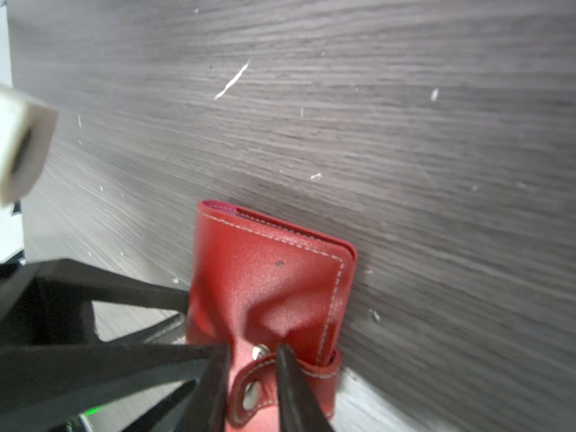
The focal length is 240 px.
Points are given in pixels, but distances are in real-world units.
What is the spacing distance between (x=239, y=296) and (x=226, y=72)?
0.10 meters

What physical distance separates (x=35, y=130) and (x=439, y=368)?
143 mm

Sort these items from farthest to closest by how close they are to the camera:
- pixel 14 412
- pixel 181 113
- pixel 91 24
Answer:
pixel 91 24 → pixel 181 113 → pixel 14 412

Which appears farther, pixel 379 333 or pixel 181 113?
pixel 181 113

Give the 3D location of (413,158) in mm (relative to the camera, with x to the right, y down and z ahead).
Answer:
(38, -17, 81)

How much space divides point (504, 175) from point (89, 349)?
131 mm

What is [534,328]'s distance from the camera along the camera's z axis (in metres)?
0.07

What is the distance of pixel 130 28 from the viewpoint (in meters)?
0.14

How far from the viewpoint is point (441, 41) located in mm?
75

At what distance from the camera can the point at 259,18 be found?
100mm

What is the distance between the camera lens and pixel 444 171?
0.256 feet

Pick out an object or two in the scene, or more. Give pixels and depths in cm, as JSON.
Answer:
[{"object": "card holder", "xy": [271, 276], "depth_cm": 8.9}]

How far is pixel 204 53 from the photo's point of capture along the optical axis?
11.7 centimetres

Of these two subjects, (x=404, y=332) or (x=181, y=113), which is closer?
(x=404, y=332)

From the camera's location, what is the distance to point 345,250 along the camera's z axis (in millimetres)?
83

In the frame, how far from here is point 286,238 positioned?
0.283 feet

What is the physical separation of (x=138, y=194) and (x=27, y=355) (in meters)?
0.12

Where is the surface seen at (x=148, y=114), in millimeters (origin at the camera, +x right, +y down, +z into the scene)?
(-88, -60, 144)
